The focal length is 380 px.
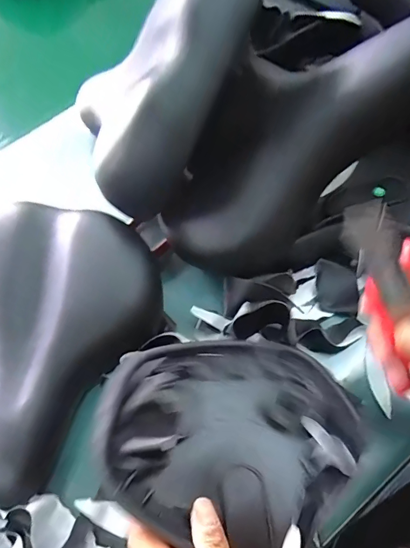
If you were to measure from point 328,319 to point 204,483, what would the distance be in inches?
8.18

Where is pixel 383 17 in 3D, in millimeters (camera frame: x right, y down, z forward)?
(133, -174, 349)

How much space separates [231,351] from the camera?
0.290 m

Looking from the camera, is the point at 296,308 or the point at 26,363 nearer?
the point at 26,363

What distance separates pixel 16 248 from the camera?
1.123 ft

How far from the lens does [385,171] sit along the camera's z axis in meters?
0.407

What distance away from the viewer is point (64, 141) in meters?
0.489

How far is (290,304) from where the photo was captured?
1.240ft

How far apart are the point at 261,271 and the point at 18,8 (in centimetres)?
62.5

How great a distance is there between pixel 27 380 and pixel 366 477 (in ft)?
1.011

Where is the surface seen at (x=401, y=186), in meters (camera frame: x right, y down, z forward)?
(0.187, -0.071, 0.400)

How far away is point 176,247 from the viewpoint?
37.6 centimetres

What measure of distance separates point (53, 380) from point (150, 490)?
0.133 m

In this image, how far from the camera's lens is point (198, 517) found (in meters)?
0.198

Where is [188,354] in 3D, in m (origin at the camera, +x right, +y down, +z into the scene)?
(-0.012, 0.064, 0.282)

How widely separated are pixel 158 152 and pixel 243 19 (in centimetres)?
10.7

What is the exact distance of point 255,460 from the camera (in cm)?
24.8

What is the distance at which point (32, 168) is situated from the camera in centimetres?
48.0

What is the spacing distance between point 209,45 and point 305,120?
83 mm

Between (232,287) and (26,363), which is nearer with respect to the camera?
(26,363)
